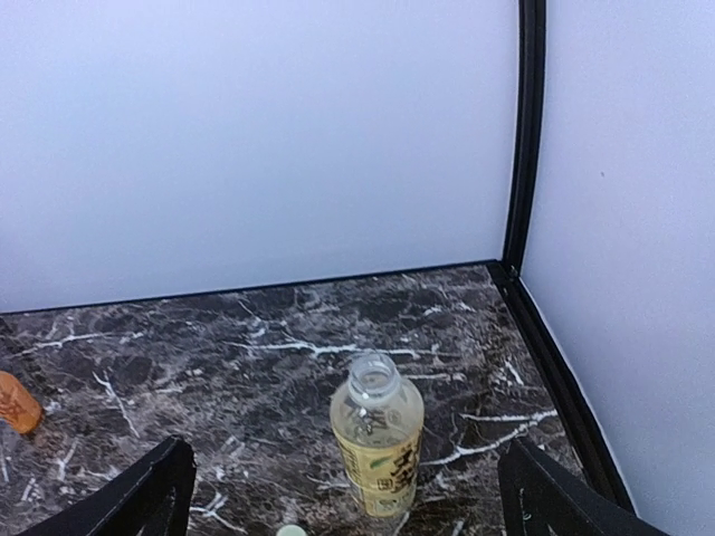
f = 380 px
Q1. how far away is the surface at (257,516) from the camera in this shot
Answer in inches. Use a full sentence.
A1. The distance from the camera to the surface at (257,516) is 12.8 inches.

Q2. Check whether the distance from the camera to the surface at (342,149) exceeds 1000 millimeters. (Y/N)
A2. N

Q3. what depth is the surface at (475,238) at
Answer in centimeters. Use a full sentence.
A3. Measured from the camera, the surface at (475,238) is 63.3 centimeters away.

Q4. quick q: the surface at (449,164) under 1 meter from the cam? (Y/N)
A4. Y

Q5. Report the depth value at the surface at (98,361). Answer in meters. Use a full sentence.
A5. The z-distance from the camera to the surface at (98,361) is 0.519 meters.

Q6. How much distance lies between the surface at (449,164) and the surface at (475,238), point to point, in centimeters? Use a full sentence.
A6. The 3D distance between the surface at (449,164) and the surface at (475,238) comes to 14.6 centimeters.

